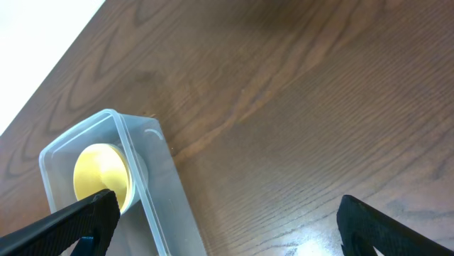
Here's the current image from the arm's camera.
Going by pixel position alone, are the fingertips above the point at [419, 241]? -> Yes
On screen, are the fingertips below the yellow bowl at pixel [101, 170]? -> Yes
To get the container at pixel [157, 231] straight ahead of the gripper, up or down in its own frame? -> Down
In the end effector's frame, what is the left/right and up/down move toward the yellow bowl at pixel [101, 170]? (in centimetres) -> Left 19.5 centimeters and down 14.0 centimeters
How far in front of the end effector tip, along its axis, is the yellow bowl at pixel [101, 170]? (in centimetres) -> 22.6 centimeters
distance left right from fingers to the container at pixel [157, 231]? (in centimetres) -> Left 8.1 centimeters
